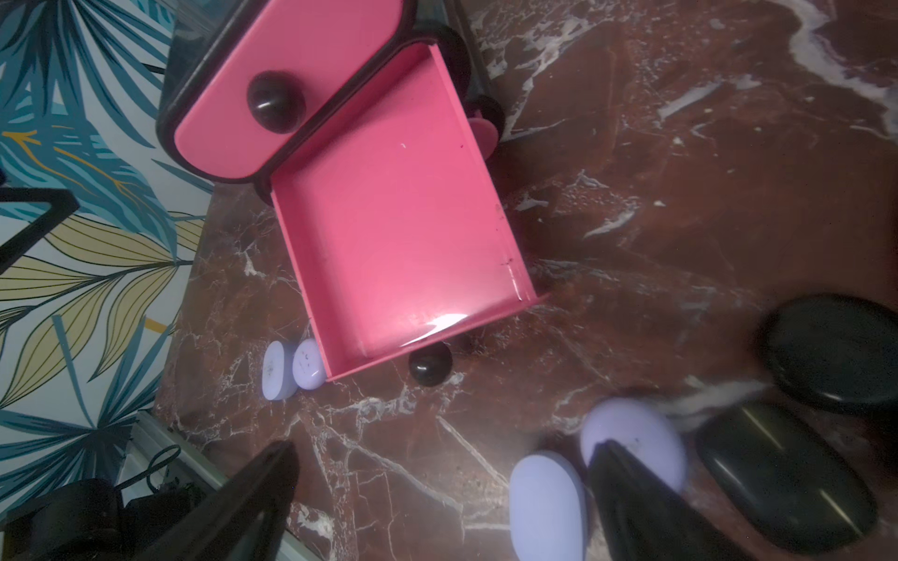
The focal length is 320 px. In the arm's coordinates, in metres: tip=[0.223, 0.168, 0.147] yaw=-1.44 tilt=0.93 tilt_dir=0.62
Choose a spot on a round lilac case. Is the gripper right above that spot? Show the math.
Round lilac case: at (622, 419)
Where the gripper would land: (556, 421)
Gap right in the image ≈ 0.039 m
Gap up in the image ≈ 0.005 m
Image right, in the arm's axes = (cos(yaw), sin(yaw)) = (cos(-1.44), sin(-1.44)) = (0.130, -0.991)
Image up, in the arm's axes = (-sin(yaw), cos(yaw)) = (0.991, 0.130)
Move = gap right * image right + gap up * image up = 0.039 * (0.130, -0.991) + 0.005 * (0.991, 0.130) = (0.010, -0.038) m
New position = tip + move = (0.223, 0.168) + (0.010, -0.038) = (0.233, 0.130) m
Distance to move = sqrt(0.010^2 + (-0.038)^2) = 0.039 m
Lined up (within 0.02 m)? 0.039 >= 0.02, so no
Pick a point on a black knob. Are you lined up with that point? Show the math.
Black knob: at (276, 100)
Where the gripper would land: (556, 421)
Gap right in the image ≈ -0.094 m
Gap up in the image ≈ 0.158 m
Image right, in the arm's axes = (cos(yaw), sin(yaw)) = (cos(-1.44), sin(-1.44)) = (0.130, -0.991)
Image up, in the arm's axes = (-sin(yaw), cos(yaw)) = (0.991, 0.130)
Move = gap right * image right + gap up * image up = -0.094 * (0.130, -0.991) + 0.158 * (0.991, 0.130) = (0.144, 0.114) m
New position = tip + move = (0.223, 0.168) + (0.144, 0.114) = (0.367, 0.282) m
Distance to move = sqrt(0.144^2 + 0.114^2) = 0.184 m
Lined up (within 0.02 m)? 0.184 >= 0.02, so no
